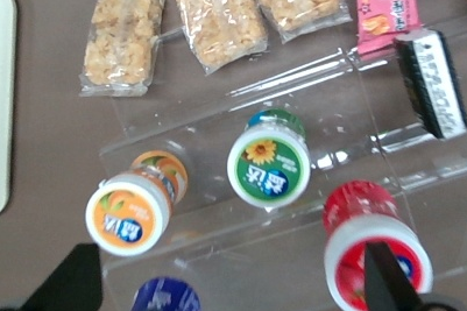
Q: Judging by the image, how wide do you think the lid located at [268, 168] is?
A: 5.3 centimeters
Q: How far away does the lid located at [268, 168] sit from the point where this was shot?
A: 29.3 centimeters
